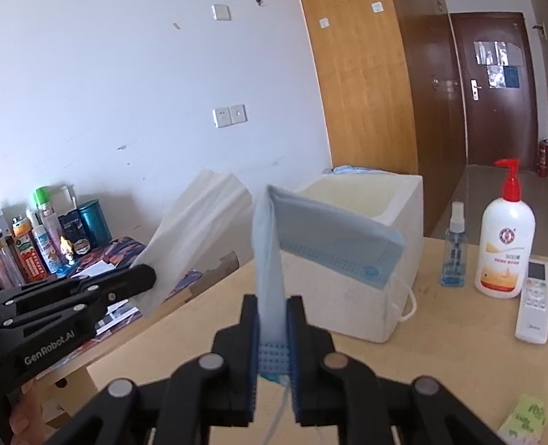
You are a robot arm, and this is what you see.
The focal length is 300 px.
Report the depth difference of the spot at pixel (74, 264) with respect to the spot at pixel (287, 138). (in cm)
about -85.2 centimetres
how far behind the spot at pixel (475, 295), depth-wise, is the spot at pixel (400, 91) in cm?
about 106.4 centimetres
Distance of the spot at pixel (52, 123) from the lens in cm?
about 75.4 centimetres
